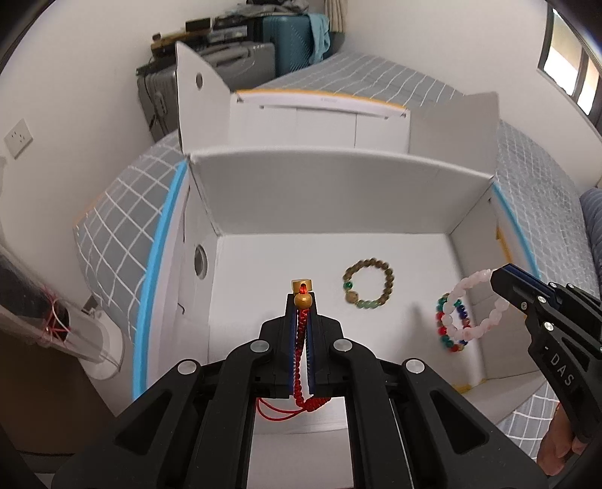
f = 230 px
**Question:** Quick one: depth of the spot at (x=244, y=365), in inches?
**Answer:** ~2.5 inches

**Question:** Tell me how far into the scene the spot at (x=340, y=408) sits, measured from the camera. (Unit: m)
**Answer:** ~0.182 meters

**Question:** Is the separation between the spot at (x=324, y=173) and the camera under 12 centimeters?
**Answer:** nope

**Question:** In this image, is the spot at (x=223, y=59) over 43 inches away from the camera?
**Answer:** nope

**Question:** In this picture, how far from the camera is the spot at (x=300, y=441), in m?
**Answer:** ~0.169 meters

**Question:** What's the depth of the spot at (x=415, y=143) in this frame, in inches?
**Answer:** ~14.7 inches

